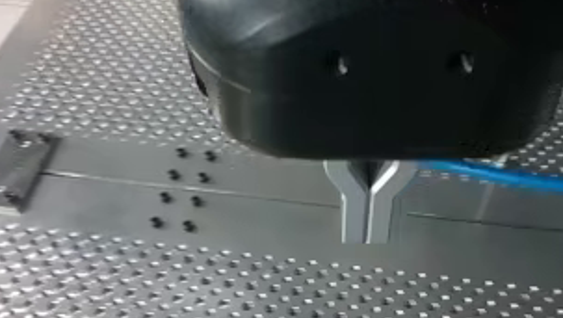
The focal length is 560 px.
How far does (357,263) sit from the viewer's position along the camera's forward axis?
0.506 m

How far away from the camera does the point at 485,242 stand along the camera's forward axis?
51.9cm

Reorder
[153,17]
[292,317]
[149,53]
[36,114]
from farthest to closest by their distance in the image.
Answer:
[153,17] > [149,53] > [36,114] > [292,317]

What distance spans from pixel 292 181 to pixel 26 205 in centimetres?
25.4

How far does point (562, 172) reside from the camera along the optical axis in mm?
577

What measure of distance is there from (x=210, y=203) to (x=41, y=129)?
8.26 inches

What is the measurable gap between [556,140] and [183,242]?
0.414m

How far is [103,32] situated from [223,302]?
1.360ft

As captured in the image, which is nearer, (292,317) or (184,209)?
(292,317)

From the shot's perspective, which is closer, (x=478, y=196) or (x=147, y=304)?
(x=147, y=304)

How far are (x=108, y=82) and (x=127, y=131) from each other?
0.085 metres

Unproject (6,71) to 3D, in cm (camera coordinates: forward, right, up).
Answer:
(68.6, -31.4, 9.9)

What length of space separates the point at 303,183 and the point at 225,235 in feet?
0.321

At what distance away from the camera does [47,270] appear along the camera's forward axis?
19.96 inches

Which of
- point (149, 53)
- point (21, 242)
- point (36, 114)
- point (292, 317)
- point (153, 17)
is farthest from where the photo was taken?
point (153, 17)

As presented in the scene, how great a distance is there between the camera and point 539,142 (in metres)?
0.606

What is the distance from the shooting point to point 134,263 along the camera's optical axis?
0.511 metres

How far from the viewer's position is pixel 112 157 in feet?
1.961

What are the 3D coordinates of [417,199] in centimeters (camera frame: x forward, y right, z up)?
(55.5, 13.6, -4.1)

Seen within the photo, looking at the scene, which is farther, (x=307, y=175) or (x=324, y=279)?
(x=307, y=175)

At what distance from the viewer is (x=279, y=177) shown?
57.6 cm

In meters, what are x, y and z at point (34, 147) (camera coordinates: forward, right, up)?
(0.601, -0.251, 0.010)

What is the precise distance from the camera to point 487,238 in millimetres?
522
